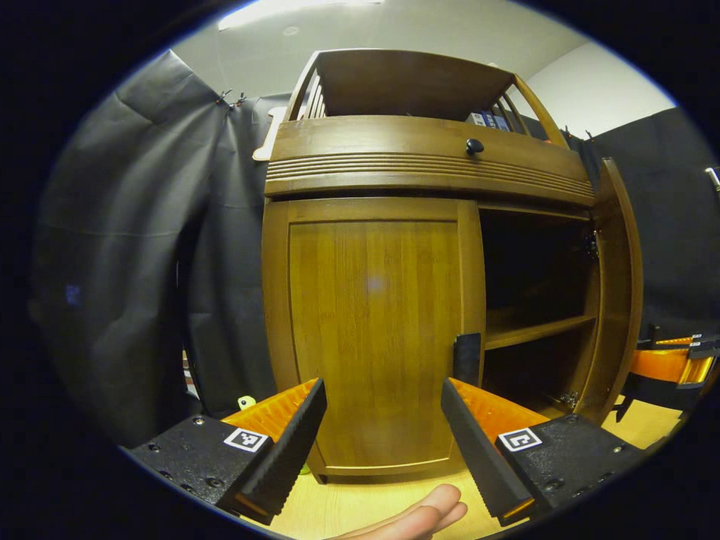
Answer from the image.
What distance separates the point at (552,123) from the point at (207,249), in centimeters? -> approx. 96.7 cm
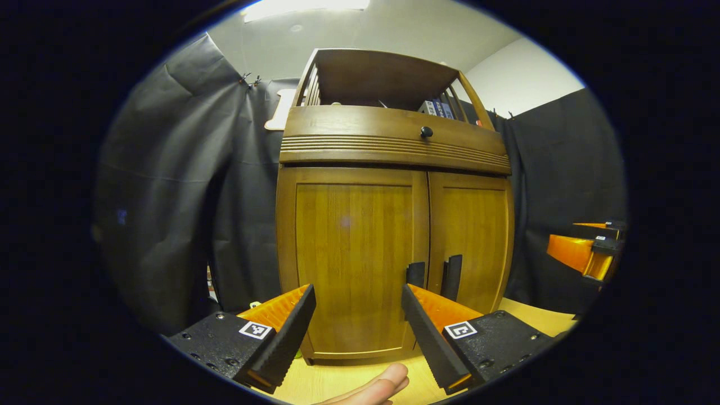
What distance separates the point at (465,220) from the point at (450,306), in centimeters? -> approx. 28.0 cm
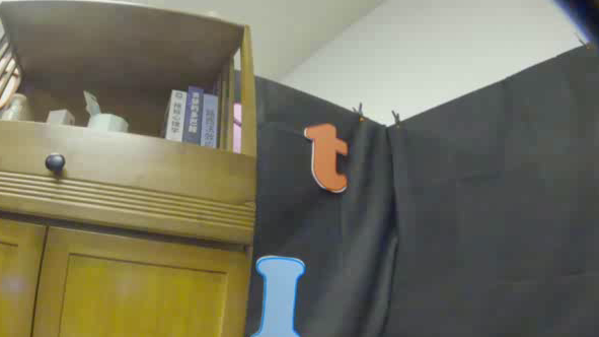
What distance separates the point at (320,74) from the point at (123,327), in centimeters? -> approx. 247.4 cm
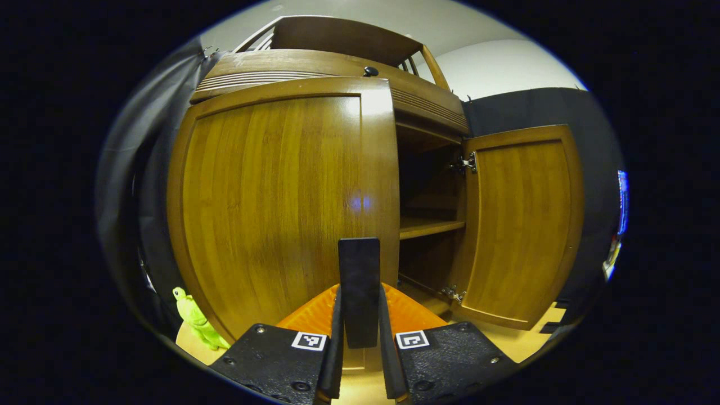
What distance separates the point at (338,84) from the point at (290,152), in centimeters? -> approx. 11.0 cm
